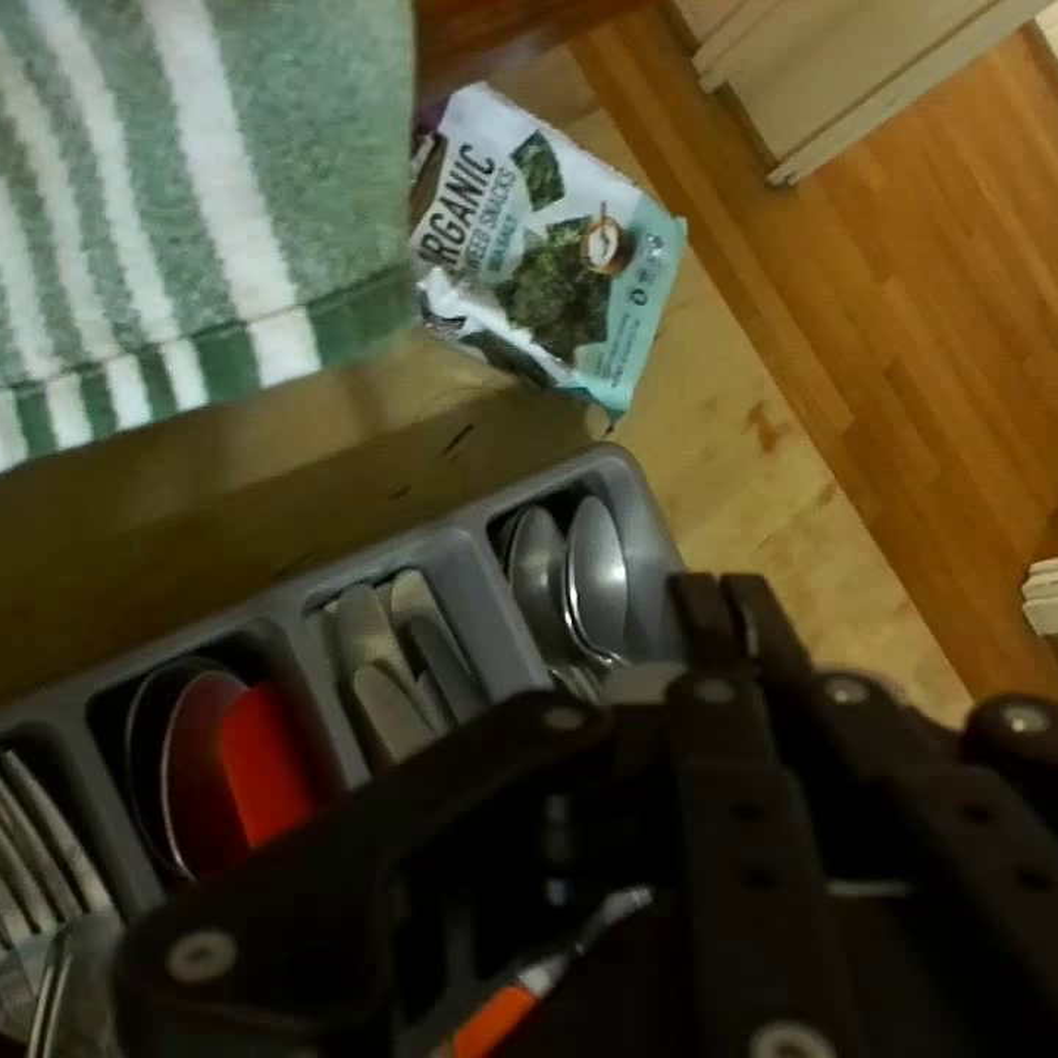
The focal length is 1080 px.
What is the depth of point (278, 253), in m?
0.206
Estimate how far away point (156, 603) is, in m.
0.324
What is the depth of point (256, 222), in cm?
20.4
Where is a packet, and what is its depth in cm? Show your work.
Position in the image: (551, 250)
Opposite edges: (479, 353), (588, 152)
Size in the image = √((588 - 479)² + (353 - 152)²) = 229 px
Real size ≈ 8.4 cm
Distance from the camera = focal length · real size / size in the image = 1080 · 8.4 / 229 = 39.6 cm
